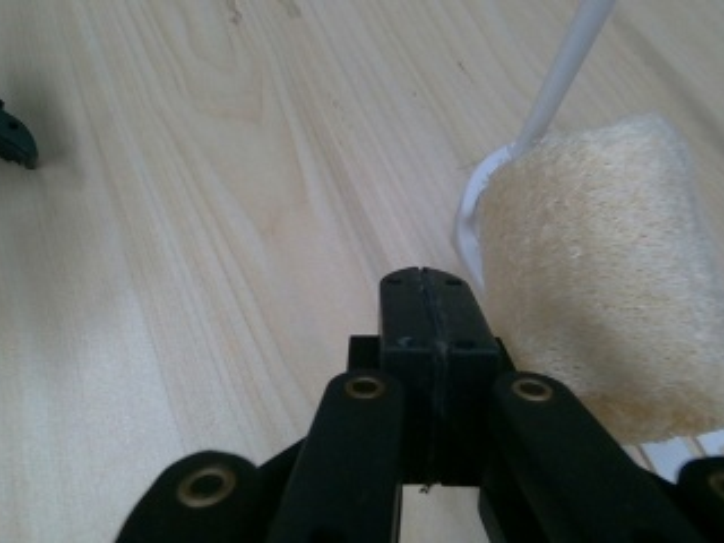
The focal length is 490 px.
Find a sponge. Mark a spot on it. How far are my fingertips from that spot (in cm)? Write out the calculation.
Where the fingertips would meet: at (409, 300), depth ≈ 11.2 cm
Sponge: at (612, 317), depth ≈ 11.0 cm
Forward = object depth - fingertip depth = 11.0 - 11.2 = -0.2 cm
Right of the fingertips ≈ 4.5 cm
Down from the fingertips ≈ 0.4 cm
Distance = √(forward² + right² + down²) = √((-0.2)² + 4.5² + 0.4²) = 4.5 cm
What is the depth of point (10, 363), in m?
0.17
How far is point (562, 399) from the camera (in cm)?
6.9
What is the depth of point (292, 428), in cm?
15.9
